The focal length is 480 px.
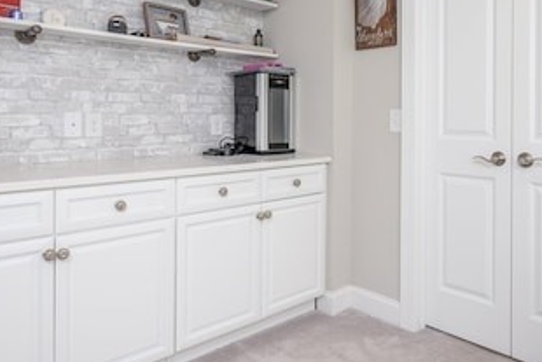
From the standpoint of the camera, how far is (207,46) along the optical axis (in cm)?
260

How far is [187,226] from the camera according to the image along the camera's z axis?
7.30 feet

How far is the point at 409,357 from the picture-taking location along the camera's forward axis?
7.70 ft

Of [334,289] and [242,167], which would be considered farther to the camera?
[334,289]

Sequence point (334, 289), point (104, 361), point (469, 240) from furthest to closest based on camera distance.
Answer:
1. point (334, 289)
2. point (469, 240)
3. point (104, 361)

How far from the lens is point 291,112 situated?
2.92 m

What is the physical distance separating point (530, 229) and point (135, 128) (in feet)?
6.73

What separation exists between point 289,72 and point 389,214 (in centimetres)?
101

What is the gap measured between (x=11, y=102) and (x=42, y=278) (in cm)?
90

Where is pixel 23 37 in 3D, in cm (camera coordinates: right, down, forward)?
(-112, -66, 226)

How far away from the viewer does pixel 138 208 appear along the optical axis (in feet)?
6.78

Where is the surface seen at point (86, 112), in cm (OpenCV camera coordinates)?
(-91, -35, 249)

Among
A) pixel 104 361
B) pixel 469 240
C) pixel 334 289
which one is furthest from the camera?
pixel 334 289

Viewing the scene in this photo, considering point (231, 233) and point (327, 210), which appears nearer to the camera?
point (231, 233)

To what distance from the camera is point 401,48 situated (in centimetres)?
250

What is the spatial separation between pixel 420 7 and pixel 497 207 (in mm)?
1094

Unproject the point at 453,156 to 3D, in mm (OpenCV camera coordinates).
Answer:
(958, -130, 2443)

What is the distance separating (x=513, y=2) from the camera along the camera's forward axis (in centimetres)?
209

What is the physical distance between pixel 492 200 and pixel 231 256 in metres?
1.30

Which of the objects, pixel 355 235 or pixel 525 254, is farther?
pixel 355 235

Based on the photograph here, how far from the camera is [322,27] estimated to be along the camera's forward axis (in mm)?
2738

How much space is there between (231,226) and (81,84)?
1.03 m

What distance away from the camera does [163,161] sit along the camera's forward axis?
2.51 metres
